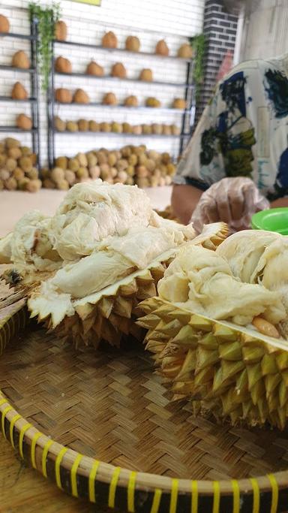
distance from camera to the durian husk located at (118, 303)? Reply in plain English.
The durian husk located at (118, 303) is at a depth of 76.4 cm.
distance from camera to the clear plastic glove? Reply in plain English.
The clear plastic glove is at a depth of 96.3 cm.
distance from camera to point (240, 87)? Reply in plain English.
Point (240, 87) is at a depth of 112.5 cm.
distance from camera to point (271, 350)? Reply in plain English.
Point (271, 350) is at a depth of 69.1 cm.
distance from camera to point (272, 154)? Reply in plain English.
Point (272, 154) is at a depth of 109.7 cm.
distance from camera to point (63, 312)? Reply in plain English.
Point (63, 312) is at a depth of 76.4 cm.
